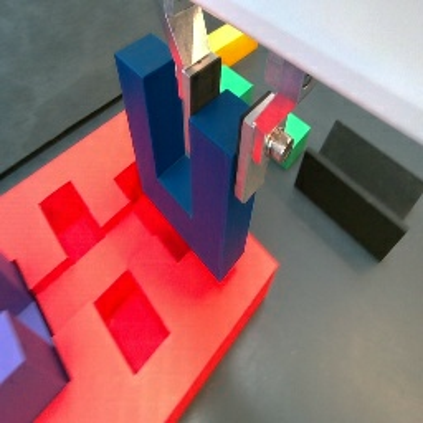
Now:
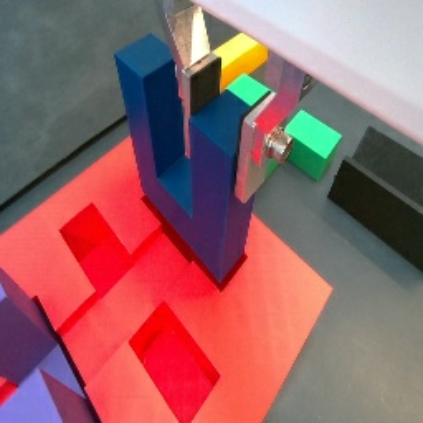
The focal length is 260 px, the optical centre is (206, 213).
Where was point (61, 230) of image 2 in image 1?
[41, 204]
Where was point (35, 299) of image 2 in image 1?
[14, 262]
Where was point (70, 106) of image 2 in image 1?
[57, 91]
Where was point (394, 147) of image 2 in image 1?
[358, 141]
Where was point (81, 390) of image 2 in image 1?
[49, 338]
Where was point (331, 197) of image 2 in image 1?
[297, 185]
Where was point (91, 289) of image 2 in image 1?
[64, 256]
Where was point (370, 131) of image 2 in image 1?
[338, 124]
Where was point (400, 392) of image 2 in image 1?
[338, 360]
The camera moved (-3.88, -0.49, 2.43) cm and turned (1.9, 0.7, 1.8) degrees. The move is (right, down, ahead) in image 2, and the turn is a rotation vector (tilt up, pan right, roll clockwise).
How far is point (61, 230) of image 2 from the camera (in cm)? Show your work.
Match in image 1: (41, 204)
Lens distortion: small
Corrected for the turn = (41, 204) rotated by (-1.9, -0.7, -1.8) degrees = (36, 218)
Parallax in x = 36 - 61 = -25 px
Pixels from centre = 36 - 206 = -170 px
Depth = (focal length * move right - pixels from centre * move ahead) / parallax = (260 * (-3.88) - (-170) * 2.43) / (-25) = (-1008.8 - (-413.1)) / (-25) = -595.7 / (-25) = 23.8 cm
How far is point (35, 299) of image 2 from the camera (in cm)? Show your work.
Match in image 1: (14, 262)
Lens distortion: small, but non-square pixels can throw off triangulation
Estimated depth ≈ 20.2 cm
